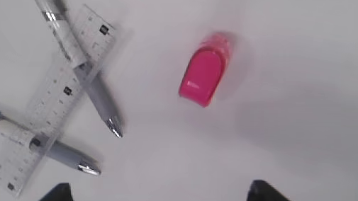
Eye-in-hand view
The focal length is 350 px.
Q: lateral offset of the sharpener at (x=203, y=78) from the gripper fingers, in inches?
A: 1.0 in to the right
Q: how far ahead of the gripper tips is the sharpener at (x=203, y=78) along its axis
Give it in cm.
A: 7.4 cm
